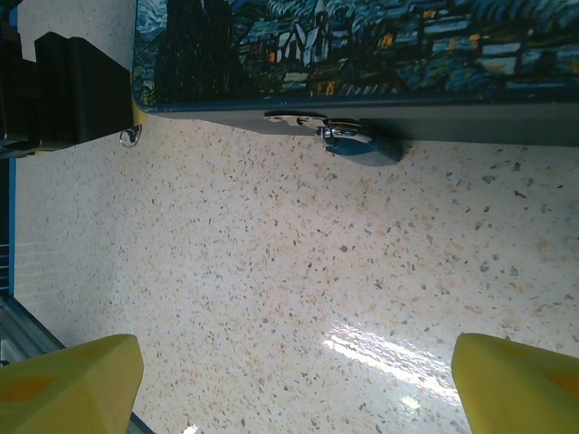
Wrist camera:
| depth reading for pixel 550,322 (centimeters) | 12.4 |
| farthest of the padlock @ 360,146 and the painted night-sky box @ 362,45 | padlock |
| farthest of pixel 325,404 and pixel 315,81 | pixel 325,404 |
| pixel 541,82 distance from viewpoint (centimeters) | 6.4 |
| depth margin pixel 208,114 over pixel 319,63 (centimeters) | 3.8 |
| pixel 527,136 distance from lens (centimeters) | 11.5 |
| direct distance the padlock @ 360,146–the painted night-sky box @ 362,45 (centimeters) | 5.4 |
